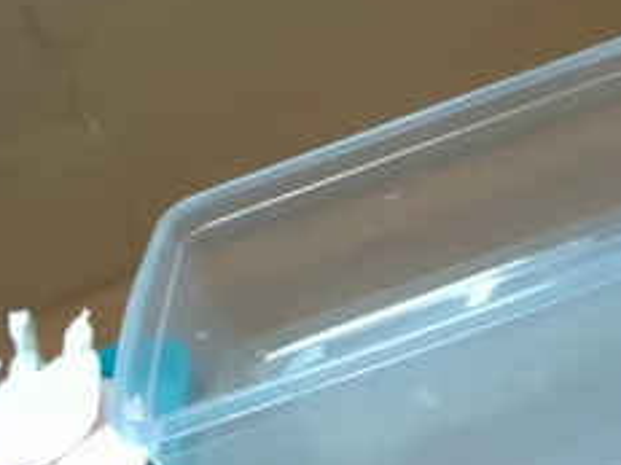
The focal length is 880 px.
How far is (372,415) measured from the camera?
11.60 inches

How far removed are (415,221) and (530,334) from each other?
185 mm

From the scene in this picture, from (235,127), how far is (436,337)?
0.36 meters

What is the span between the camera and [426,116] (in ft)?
1.43

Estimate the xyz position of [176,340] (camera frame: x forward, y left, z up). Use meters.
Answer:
(0.376, 0.055, -0.044)

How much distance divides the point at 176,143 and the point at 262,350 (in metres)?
0.20

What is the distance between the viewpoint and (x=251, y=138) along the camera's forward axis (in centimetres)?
62.0

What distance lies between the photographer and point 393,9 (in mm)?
579

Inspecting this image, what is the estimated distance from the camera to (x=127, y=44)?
1.927 feet

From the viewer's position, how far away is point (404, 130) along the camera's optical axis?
17.21 inches

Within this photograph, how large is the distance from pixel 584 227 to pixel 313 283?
15.0cm

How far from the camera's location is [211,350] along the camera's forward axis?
41.9 centimetres

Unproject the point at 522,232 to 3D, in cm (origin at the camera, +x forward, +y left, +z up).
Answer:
(46.8, -11.6, 0.0)

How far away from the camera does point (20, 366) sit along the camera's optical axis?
1.557 feet

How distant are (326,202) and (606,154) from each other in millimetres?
150

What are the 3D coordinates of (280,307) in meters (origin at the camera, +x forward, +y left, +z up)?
(0.476, 0.014, -0.039)

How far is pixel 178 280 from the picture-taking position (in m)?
0.41
